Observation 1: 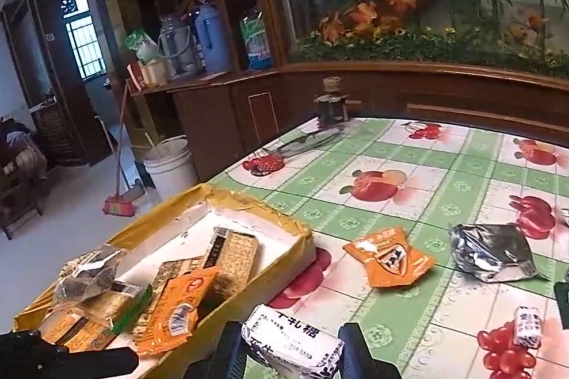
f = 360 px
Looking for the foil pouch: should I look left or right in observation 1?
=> right
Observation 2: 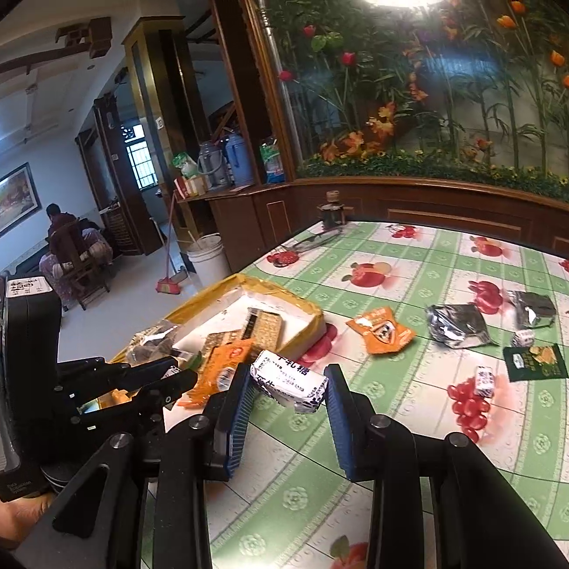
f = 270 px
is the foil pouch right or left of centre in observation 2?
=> right
